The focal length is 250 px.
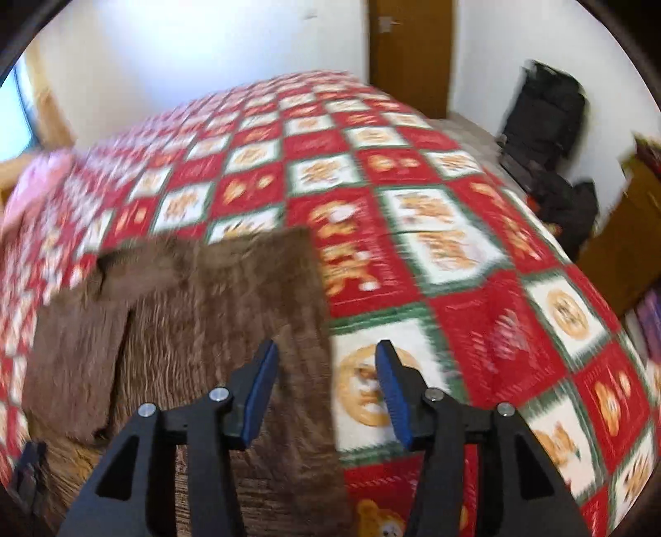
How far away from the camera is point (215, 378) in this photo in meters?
0.15

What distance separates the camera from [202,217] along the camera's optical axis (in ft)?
0.89

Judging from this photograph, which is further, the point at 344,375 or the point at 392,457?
the point at 344,375

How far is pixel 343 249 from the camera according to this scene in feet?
0.72

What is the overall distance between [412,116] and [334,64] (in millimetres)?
1814

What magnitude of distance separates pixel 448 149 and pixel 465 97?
7.807 ft

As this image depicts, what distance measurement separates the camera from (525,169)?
46.58 inches

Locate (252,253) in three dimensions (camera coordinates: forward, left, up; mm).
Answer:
(204, 59, 23)

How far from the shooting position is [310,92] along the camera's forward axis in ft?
1.84

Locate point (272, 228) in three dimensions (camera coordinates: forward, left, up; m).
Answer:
(0.244, 0.050, 0.052)

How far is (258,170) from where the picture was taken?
1.049 feet

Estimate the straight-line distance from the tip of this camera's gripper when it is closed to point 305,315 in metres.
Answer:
0.04

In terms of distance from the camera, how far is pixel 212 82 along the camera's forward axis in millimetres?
1410

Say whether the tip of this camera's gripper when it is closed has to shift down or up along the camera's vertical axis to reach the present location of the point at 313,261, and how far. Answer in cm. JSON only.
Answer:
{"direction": "up", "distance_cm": 5.1}

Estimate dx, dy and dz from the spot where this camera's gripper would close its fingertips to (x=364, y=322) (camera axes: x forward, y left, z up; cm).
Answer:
(4.3, -2.7, 0.7)

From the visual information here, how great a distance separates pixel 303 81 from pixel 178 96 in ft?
5.10

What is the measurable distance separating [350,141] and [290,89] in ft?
1.54

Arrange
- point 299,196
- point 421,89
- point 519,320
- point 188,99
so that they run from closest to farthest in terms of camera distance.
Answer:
1. point 519,320
2. point 299,196
3. point 188,99
4. point 421,89

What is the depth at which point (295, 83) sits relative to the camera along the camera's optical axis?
0.68 meters

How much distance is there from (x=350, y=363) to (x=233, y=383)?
8.8 centimetres

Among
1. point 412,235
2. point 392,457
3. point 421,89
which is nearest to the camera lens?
point 392,457

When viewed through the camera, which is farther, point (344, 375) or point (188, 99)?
point (188, 99)

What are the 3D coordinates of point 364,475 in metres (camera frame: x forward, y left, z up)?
(0.109, -0.023, -0.109)

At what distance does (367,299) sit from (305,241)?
0.06 metres

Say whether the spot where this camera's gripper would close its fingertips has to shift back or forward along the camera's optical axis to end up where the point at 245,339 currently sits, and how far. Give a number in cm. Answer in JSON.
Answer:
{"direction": "forward", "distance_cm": 3.4}

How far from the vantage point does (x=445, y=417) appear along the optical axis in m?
0.06
